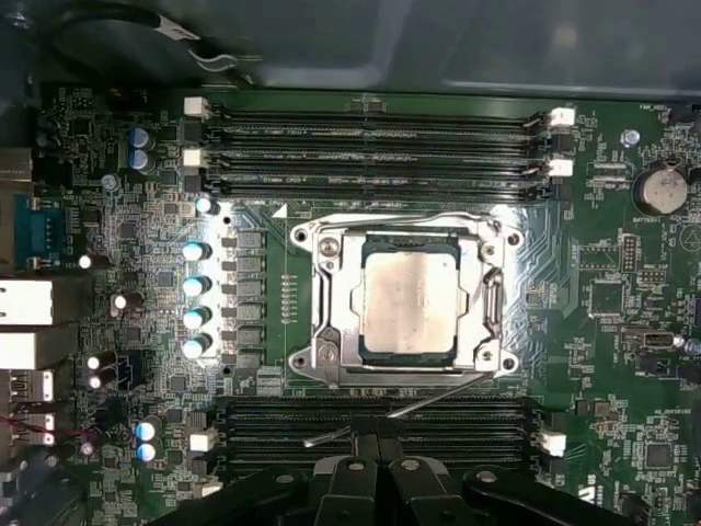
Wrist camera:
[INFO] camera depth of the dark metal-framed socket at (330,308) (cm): 18.9
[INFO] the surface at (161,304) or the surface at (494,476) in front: surface at (494,476)
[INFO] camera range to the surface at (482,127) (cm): 19.0
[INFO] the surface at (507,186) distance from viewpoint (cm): 19.2
